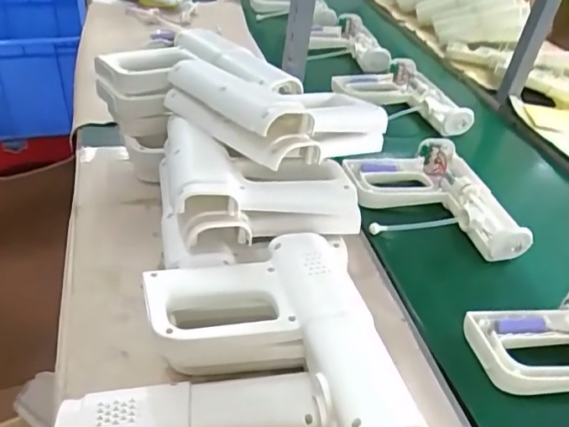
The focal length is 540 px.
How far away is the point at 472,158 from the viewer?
3.677 ft

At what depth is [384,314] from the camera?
21.66 inches

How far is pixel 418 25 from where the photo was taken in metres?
1.312

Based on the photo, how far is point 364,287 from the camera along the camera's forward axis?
1.906 ft

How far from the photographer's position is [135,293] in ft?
1.787

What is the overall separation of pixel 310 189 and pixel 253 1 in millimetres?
970

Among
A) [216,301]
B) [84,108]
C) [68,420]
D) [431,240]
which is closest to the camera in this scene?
[68,420]

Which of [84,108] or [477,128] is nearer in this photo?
[477,128]

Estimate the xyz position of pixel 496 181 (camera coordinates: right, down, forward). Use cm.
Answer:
(39.3, -6.0, 99.6)

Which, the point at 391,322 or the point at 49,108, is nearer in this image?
the point at 391,322

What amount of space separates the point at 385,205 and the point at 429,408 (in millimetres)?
307

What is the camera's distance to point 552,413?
19.48 inches

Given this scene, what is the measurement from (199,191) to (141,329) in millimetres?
145

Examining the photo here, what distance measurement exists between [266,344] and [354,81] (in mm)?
684

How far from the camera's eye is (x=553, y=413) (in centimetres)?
49.6

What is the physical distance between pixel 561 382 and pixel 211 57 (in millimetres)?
528

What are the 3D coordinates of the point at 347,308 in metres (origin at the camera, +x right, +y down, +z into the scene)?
(0.052, 0.079, 0.448)

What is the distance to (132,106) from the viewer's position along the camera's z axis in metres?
0.656

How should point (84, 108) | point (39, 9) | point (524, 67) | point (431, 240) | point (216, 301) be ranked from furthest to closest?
point (39, 9), point (84, 108), point (524, 67), point (431, 240), point (216, 301)

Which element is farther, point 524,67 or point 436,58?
point 436,58

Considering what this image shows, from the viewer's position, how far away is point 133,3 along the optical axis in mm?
1253

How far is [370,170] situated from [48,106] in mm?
856

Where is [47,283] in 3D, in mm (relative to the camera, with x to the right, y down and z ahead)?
(-529, 156, 1199)
